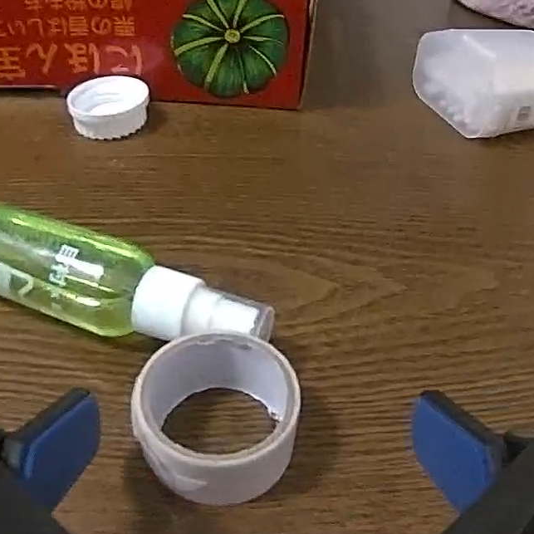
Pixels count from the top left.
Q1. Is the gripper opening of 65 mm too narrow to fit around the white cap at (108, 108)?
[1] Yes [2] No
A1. 2

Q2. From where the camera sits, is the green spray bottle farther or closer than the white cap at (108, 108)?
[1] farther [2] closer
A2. 2

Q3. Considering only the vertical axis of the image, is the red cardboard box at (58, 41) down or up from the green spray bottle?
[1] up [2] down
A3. 1

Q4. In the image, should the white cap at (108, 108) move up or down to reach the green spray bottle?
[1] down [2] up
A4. 1

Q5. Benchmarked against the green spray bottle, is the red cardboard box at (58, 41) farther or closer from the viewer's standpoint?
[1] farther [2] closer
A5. 1

